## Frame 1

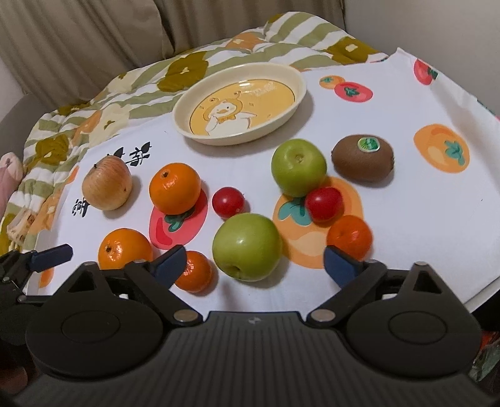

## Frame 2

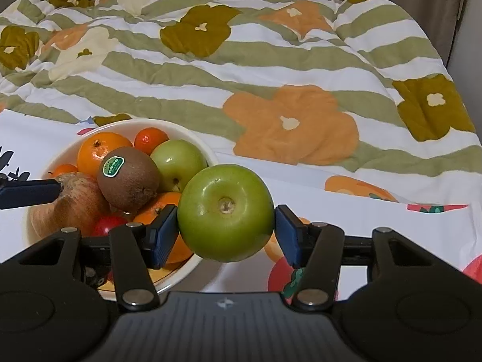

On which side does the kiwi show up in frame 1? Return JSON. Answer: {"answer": "right"}
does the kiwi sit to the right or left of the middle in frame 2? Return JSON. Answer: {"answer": "left"}
